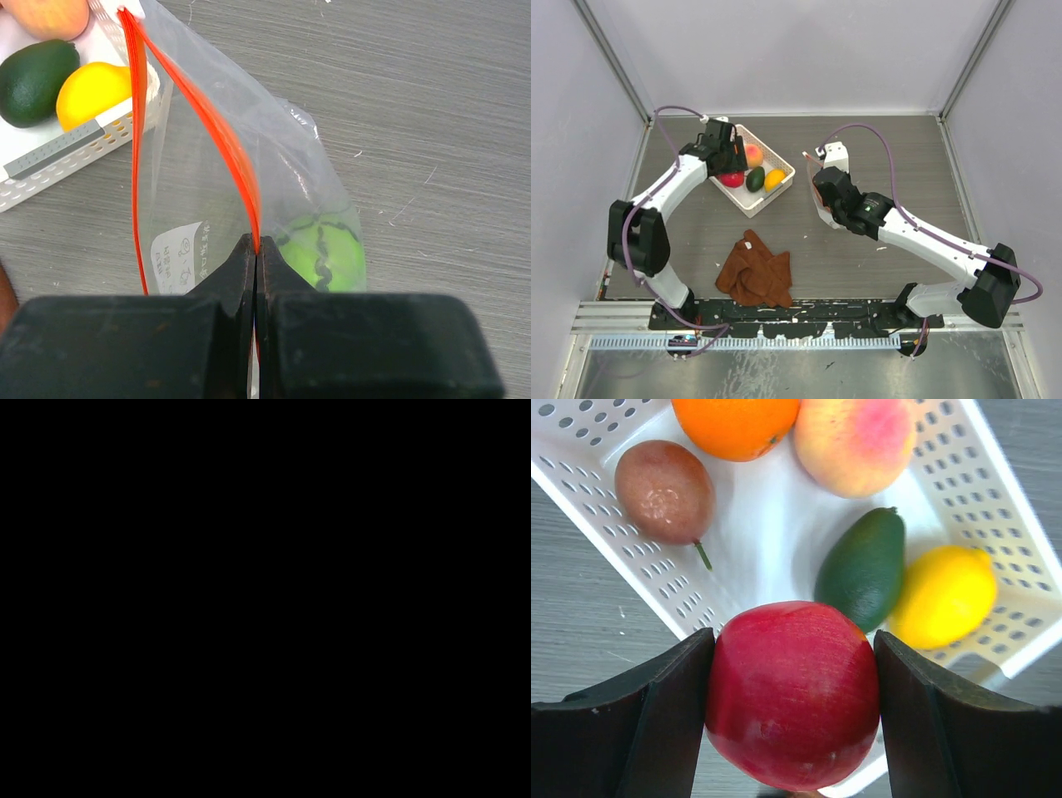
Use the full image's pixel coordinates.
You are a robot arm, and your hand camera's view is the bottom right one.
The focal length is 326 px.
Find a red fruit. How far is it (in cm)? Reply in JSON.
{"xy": [791, 694], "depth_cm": 10.6}
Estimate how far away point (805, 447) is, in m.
0.206
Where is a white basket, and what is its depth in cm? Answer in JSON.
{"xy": [996, 474], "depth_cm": 18.9}
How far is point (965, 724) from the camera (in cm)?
6.5
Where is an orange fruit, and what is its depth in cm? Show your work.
Pixel: (735, 424)
Edges: (684, 430), (788, 430)
Size in pixels = 788 - 684 = 104 px
True size ≈ 6.2 cm
Distance from the camera = focal length · true size / size in pixels = 326 · 6.2 / 104 = 19.4 cm
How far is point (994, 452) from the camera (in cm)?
18.4
